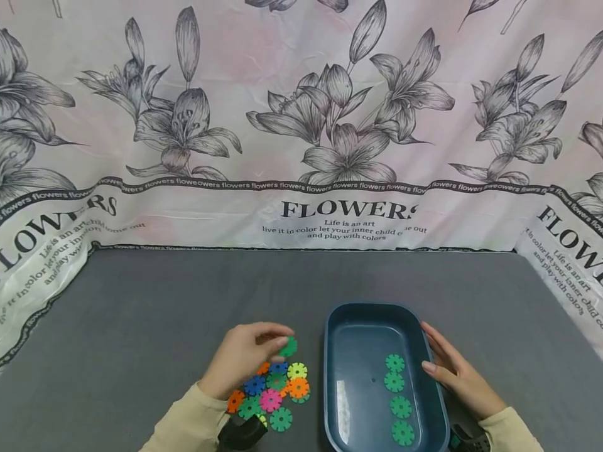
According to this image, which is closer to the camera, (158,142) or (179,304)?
(158,142)

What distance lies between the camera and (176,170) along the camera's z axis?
583 millimetres

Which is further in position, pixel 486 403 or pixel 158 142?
pixel 158 142

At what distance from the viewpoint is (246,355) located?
39.2cm

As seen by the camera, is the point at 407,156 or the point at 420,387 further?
the point at 407,156

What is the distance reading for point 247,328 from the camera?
42.7cm

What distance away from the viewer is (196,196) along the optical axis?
620 millimetres

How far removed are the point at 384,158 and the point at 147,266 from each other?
54.9 centimetres

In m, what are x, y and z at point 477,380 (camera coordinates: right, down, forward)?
(0.255, 0.248, 0.421)

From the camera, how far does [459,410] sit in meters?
0.45

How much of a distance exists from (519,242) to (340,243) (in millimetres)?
447

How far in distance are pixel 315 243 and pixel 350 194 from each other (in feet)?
0.52

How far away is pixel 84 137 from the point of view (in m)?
0.51

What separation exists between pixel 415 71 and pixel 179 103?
36.6 centimetres

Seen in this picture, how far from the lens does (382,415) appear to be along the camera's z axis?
0.45 m

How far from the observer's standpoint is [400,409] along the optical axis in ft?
1.49

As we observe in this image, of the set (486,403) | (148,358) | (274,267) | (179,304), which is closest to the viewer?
(486,403)

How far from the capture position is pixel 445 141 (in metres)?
0.53

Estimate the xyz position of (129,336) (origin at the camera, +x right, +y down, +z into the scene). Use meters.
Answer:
(-0.293, 0.210, 0.550)

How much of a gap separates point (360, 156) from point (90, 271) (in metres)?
0.60

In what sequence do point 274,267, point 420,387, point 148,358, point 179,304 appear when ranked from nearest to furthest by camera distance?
point 420,387, point 148,358, point 179,304, point 274,267

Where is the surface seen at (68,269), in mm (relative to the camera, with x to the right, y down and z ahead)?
(-452, 94, 639)

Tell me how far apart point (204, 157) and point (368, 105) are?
0.30 m
